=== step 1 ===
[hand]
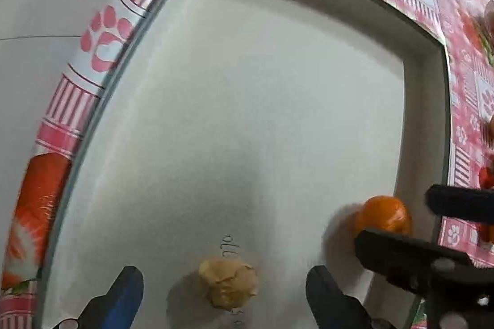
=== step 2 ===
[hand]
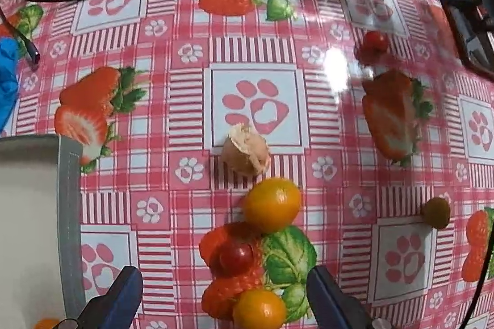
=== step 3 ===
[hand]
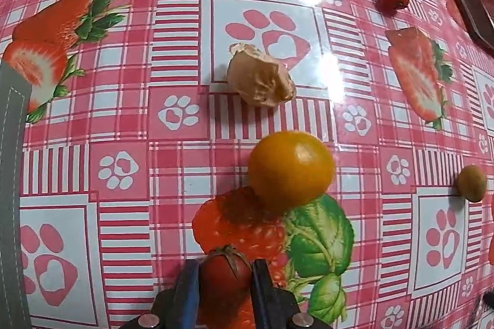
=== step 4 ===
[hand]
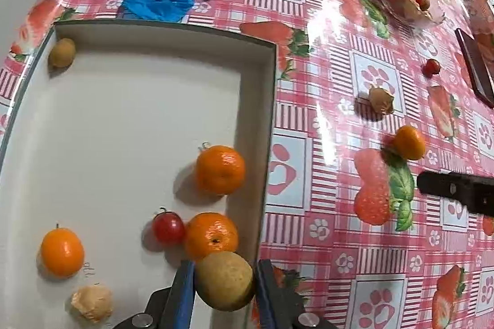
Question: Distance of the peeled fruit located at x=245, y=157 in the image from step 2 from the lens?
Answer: Somewhere near 163 mm.

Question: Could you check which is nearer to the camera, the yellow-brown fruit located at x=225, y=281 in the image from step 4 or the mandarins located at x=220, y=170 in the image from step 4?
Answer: The yellow-brown fruit is closest.

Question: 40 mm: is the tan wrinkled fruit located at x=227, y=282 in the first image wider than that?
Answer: no

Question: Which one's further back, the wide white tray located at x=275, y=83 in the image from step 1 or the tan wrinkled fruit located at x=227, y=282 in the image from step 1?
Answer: The wide white tray is the more distant one.

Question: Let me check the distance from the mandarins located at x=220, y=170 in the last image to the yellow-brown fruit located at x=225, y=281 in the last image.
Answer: About 94 mm.

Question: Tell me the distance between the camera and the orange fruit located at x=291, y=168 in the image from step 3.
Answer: 102 mm.

